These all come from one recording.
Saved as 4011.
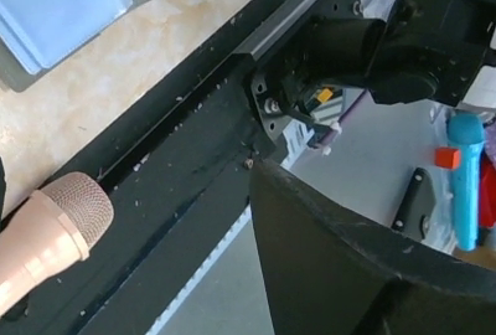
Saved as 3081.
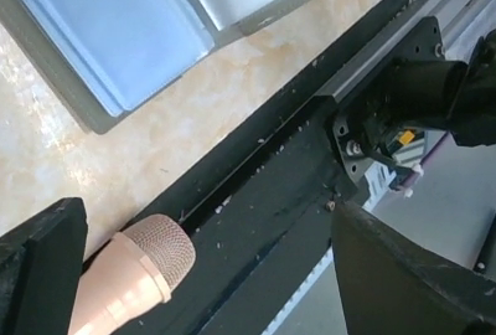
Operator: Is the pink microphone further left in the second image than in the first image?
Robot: No.
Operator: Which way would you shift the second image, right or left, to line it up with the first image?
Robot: Left.
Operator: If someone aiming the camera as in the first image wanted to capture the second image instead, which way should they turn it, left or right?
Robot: Left.
